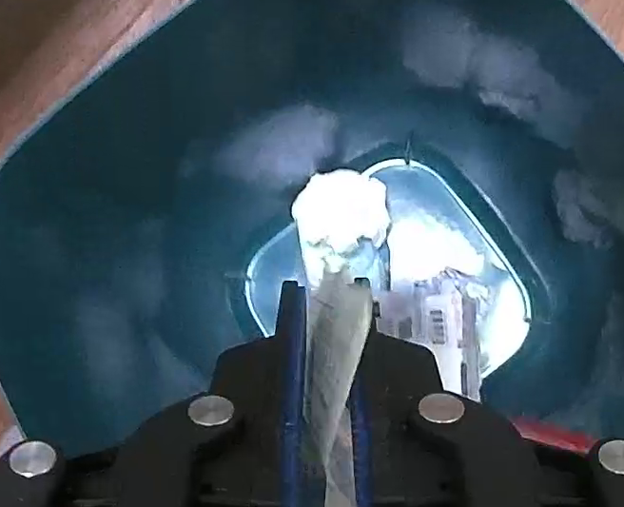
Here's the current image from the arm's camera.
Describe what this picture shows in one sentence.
A black and blue gripper holds a translucent, crumpled item over the inside of a teal bin that has some wrapper-like litter at the bottom.

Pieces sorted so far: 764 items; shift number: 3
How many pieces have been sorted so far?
764 items

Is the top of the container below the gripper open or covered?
Open, with no lid on

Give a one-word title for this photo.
Disposal

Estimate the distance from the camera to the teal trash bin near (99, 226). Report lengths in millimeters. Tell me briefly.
Looks like 249 mm.

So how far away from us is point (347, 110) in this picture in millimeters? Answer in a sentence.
The depth is 333 mm.

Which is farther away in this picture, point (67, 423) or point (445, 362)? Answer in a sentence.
Point (445, 362) sits farther back.

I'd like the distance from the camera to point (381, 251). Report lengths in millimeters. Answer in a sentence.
The depth is 426 mm.

